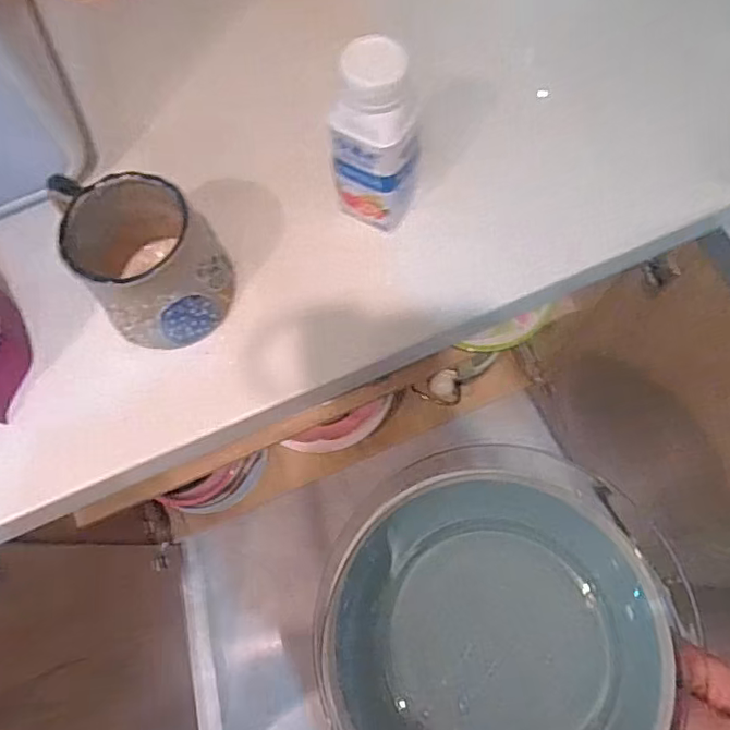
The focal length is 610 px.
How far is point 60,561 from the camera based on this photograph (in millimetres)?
724

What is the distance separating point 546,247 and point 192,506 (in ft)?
2.58

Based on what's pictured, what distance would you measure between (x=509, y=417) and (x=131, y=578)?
0.75 meters

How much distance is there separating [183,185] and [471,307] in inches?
9.50

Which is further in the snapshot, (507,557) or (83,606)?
(83,606)

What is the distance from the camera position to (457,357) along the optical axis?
2.831ft

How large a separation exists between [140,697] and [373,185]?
2.535 feet

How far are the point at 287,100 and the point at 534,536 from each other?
1.278ft

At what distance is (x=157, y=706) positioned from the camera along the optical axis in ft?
2.85

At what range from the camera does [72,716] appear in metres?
0.68

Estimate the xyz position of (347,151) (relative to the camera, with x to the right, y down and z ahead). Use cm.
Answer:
(-1.1, -13.6, 38.7)

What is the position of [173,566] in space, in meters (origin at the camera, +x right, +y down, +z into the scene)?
(-0.330, 0.347, 1.050)

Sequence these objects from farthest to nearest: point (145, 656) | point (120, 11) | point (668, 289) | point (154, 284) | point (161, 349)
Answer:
1. point (145, 656)
2. point (668, 289)
3. point (120, 11)
4. point (161, 349)
5. point (154, 284)

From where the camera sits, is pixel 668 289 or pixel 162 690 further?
pixel 162 690

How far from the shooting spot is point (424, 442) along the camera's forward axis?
48.59 inches

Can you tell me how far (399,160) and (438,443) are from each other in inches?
36.13

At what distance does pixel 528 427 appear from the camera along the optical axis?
3.991 feet

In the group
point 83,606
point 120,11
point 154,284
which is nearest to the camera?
point 154,284

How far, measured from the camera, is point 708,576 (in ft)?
2.67

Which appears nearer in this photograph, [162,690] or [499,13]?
[499,13]

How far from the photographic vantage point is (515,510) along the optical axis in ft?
1.28

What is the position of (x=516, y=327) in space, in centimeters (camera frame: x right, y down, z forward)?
(20.2, -5.0, 80.7)

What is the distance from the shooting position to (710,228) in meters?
0.52
